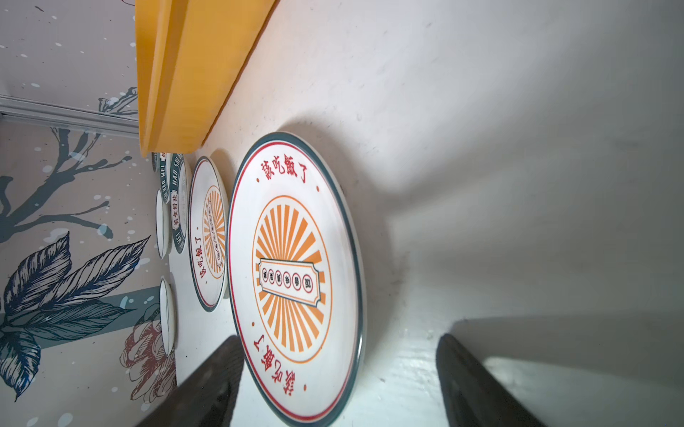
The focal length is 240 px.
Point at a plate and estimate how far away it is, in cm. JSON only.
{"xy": [207, 209], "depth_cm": 33.9}
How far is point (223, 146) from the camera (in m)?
0.296
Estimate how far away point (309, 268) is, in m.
0.157
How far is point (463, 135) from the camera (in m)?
0.089
